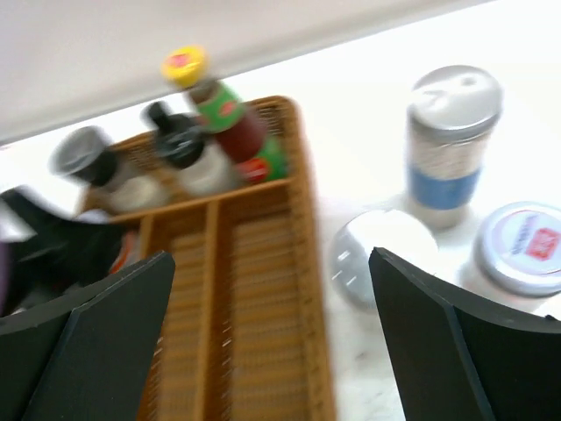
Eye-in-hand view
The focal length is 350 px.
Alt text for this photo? A gripper's dark fingers above a white table with a brown divided tray, bottles and jars.
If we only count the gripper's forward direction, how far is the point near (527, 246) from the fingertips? Around 42 mm.
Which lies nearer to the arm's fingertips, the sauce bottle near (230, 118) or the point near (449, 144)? The point near (449, 144).
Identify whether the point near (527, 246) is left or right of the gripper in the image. Right.
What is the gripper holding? Nothing that can be seen
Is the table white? Yes, the table surface is white.
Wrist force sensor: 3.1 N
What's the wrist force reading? 3.1 N
